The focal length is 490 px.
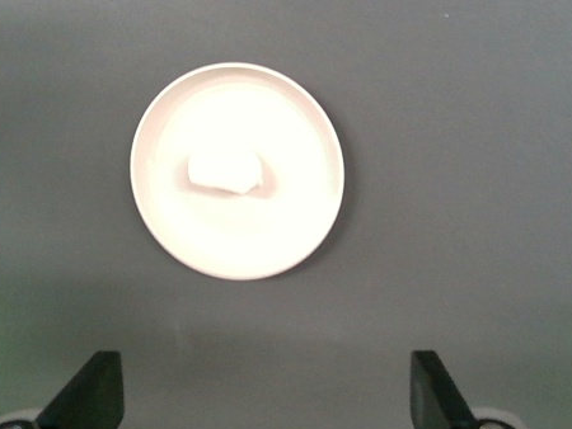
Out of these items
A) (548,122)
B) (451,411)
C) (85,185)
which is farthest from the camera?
(85,185)

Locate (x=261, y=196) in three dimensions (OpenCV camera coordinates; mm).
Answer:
(-23, -18, 461)

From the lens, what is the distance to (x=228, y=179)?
0.420 metres

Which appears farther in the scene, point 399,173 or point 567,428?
point 567,428

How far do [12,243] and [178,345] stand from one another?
0.203 metres

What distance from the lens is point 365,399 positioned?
1.656ft

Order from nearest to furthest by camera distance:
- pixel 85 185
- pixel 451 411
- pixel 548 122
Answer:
pixel 451 411, pixel 548 122, pixel 85 185

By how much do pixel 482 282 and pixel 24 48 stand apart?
0.493 metres

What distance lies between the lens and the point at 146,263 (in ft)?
1.635

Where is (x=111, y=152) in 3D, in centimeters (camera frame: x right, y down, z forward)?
(-17.0, -6.0, 47.8)

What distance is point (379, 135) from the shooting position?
0.449 m

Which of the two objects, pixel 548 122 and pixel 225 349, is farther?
pixel 225 349

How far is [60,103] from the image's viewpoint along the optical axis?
0.473 metres

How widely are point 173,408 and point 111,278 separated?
0.153m

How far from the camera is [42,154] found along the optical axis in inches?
19.12

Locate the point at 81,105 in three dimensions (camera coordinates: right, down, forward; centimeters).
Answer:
(-19.7, -10.5, 47.1)

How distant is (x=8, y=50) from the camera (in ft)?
1.536

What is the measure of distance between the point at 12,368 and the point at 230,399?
0.792ft

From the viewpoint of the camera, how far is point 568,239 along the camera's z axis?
0.450 metres

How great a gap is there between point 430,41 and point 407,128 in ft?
0.258

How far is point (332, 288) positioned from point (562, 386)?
0.802 ft

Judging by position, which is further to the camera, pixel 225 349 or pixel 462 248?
pixel 225 349

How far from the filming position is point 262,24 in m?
0.438
